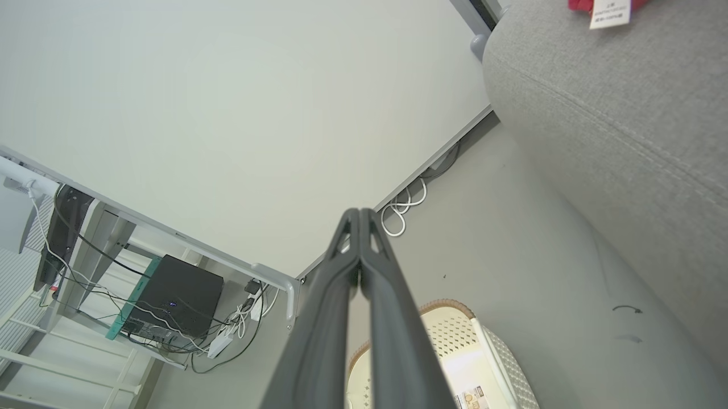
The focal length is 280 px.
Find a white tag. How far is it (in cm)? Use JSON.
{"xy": [603, 20], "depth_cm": 19.7}
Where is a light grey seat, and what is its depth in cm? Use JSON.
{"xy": [607, 95], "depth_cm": 19.8}
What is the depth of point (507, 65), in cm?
32.9
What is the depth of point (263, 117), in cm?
68.2
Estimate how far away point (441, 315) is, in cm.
45.4
